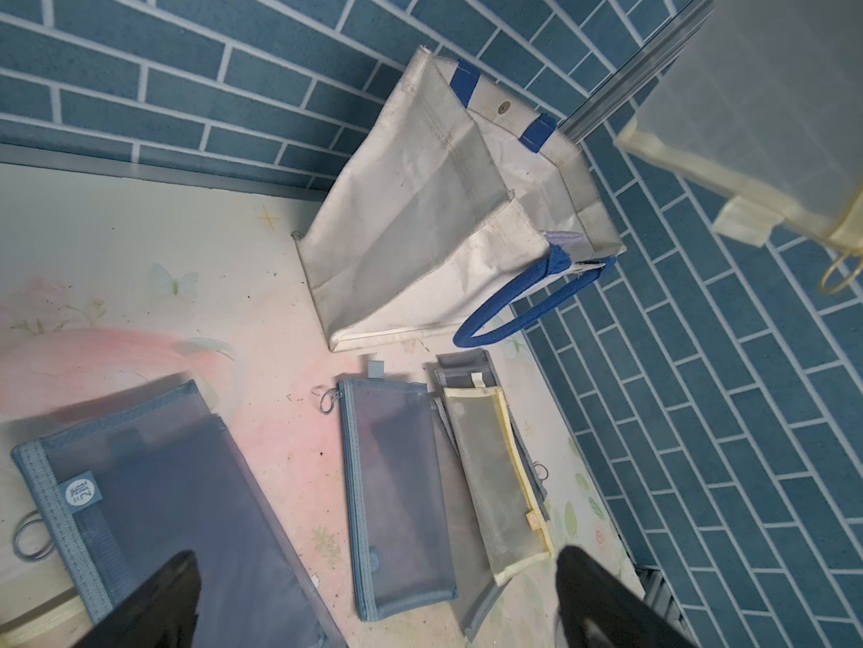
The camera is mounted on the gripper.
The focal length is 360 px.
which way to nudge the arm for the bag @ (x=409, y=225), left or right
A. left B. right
B
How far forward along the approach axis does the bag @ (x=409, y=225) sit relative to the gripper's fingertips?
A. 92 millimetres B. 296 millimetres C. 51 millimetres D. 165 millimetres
B
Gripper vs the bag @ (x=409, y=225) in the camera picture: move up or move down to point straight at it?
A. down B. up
B
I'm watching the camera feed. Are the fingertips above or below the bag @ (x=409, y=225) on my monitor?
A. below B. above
A
